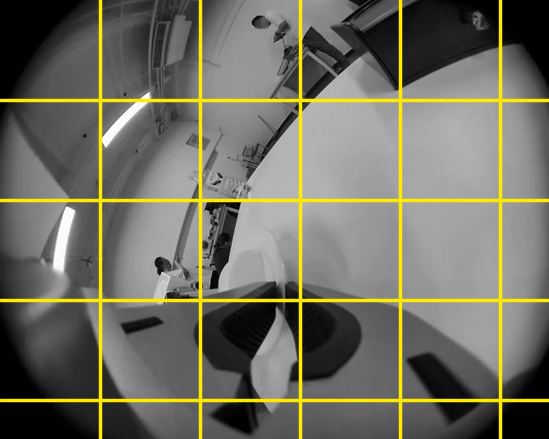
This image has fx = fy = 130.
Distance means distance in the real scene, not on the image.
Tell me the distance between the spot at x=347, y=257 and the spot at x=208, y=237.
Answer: 106.3 inches
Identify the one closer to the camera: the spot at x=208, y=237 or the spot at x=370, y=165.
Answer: the spot at x=370, y=165
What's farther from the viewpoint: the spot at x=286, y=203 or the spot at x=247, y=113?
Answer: the spot at x=247, y=113
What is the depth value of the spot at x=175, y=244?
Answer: 79.3 inches
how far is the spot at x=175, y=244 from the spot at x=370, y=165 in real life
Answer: 110.7 inches
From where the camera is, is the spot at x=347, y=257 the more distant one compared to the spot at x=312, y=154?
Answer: no
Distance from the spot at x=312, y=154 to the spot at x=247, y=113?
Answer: 126.1 inches
